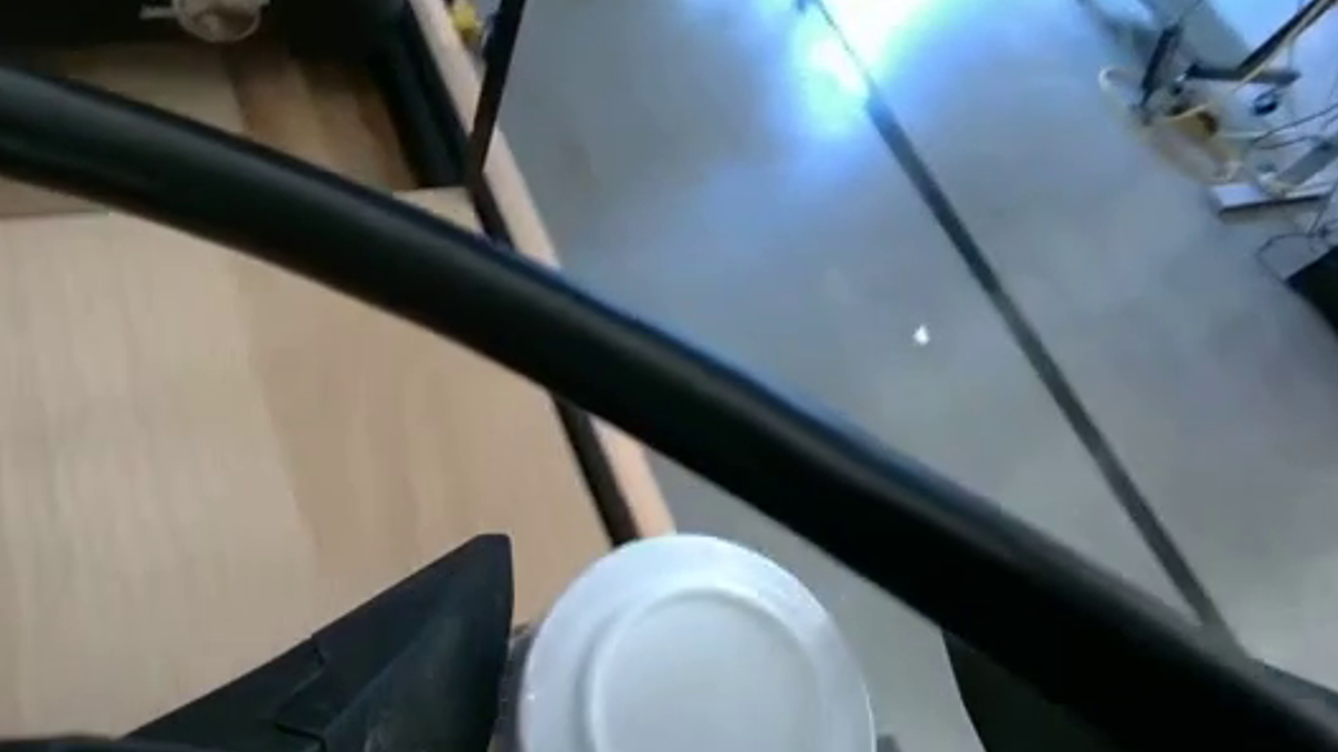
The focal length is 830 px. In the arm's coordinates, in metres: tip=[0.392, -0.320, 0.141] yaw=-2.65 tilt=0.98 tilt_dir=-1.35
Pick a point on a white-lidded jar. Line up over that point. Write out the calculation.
White-lidded jar: pixel (703, 705)
Where the gripper would land: (521, 736)
Gap right in the picture ≈ -0.010 m, after correcting for the viewing angle (in raw pixels, the point is right of the landing spot)
Gap up in the picture ≈ -0.022 m, after correcting for the viewing angle (in raw pixels, the point is above the landing spot)
Picture right, in the arm's axes = (cos(yaw), sin(yaw)) = (cos(-2.65), sin(-2.65)) = (-0.882, -0.472)
Picture up, in the arm's axes = (-sin(yaw), cos(yaw)) = (0.472, -0.882)
Move = gap right × picture right + gap up × picture up = -0.010 × (-0.882, -0.472) + (-0.022) × (0.472, -0.882) = (-0.002, 0.024) m
New position = tip + move = (0.392, -0.320) + (-0.002, 0.024) = (0.390, -0.296) m
Distance to move = √((-0.002)² + 0.024²) = 0.024 m
Lined up before the move (within 0.02 m)? 0.024 ≥ 0.02, so no
